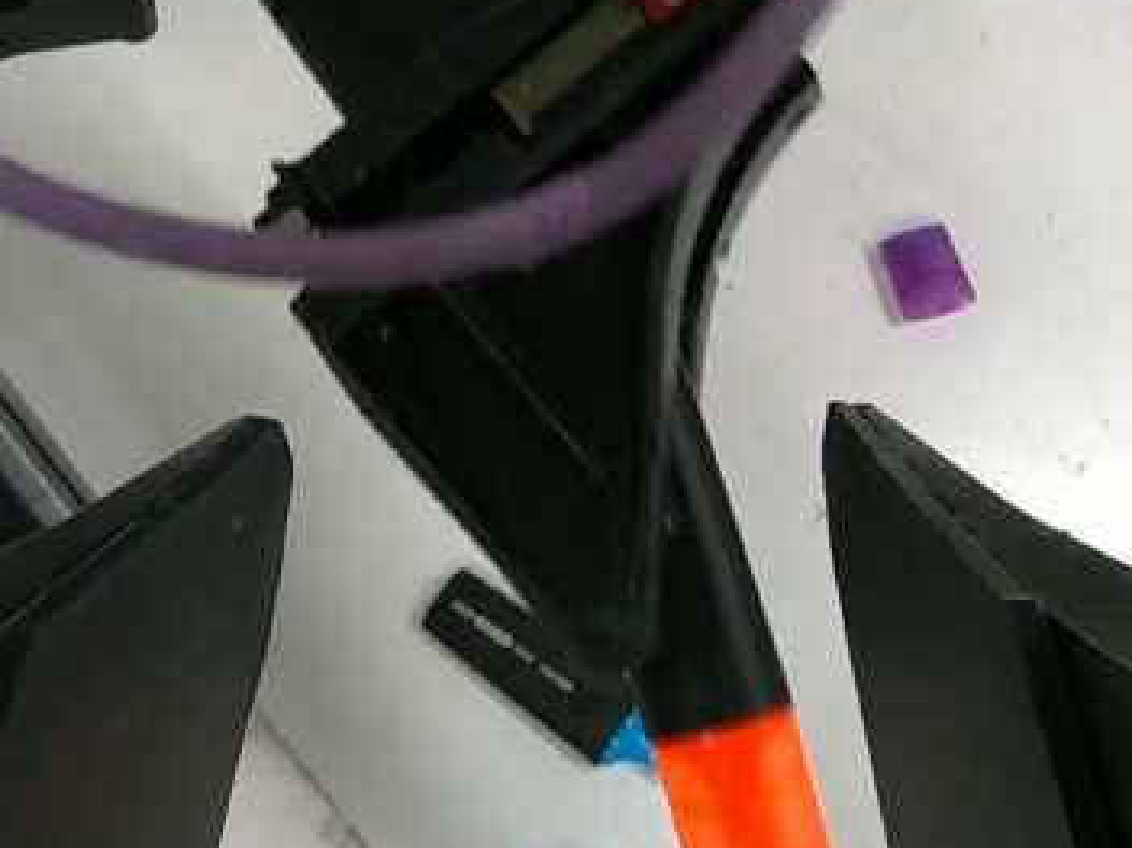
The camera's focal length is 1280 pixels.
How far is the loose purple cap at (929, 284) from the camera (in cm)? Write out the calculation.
Real size ≈ 3.1 cm
Opposite edges: (911, 231), (939, 314)
Size in pixels = √((939 - 911)² + (314 - 231)²) = 88 px
Distance = focal length · real size / size in pixels = 1280 · 3.1 / 88 = 45.1 cm
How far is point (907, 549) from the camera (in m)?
0.108
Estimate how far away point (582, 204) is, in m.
0.197
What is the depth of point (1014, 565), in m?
0.095
